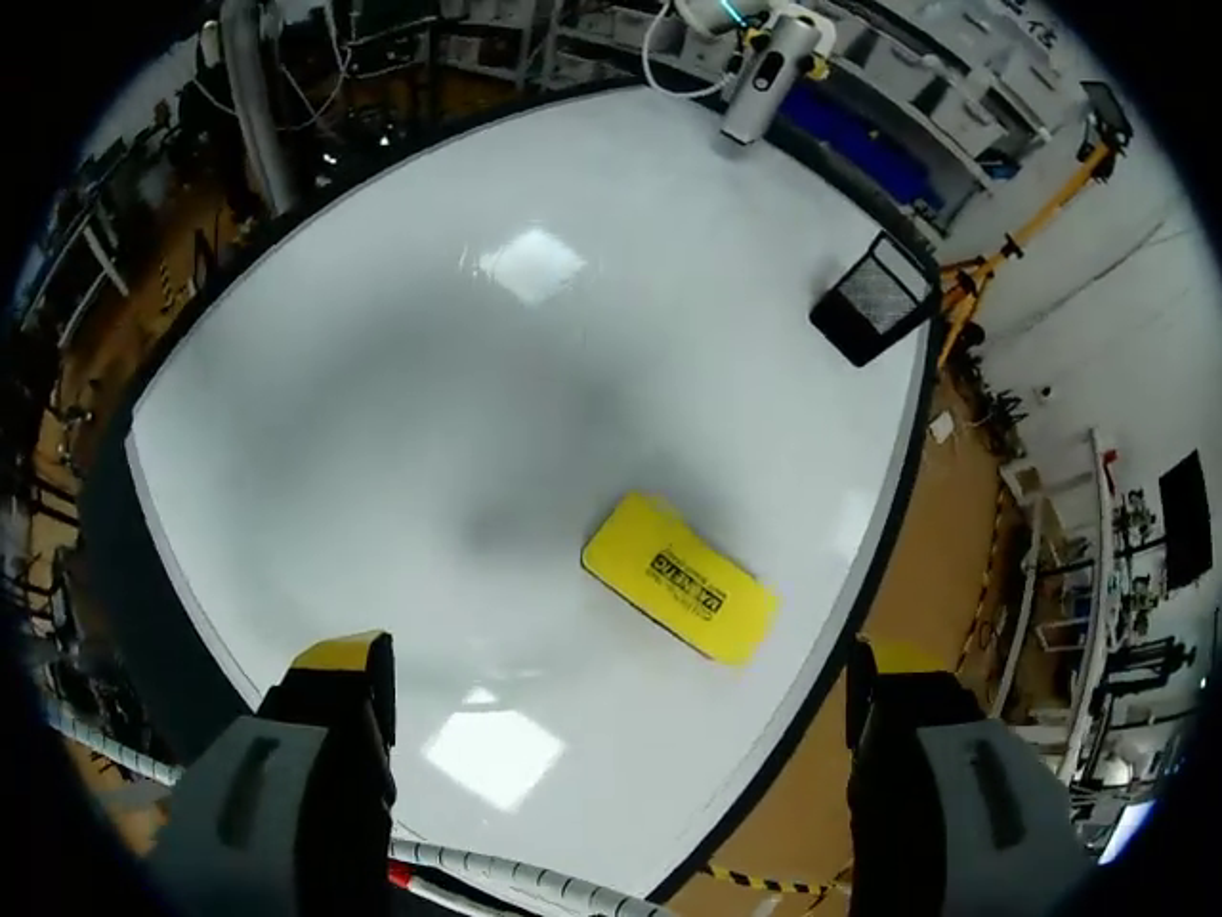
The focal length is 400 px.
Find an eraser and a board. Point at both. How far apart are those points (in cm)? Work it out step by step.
Eraser: at (680, 574), depth: about 20.4 cm
Board: at (476, 381), depth: about 23.9 cm
Difference in the image plane: about 16.5 cm
Depth difference = 23.9 - 20.4 = 3.5 cm
Distance = sqrt(difference in the image plane^2 + depth difference^2) = sqrt(16.5^2 + 3.5^2) = 16.9 cm
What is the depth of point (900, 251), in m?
0.257
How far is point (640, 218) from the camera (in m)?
0.318
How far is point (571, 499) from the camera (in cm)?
23.0
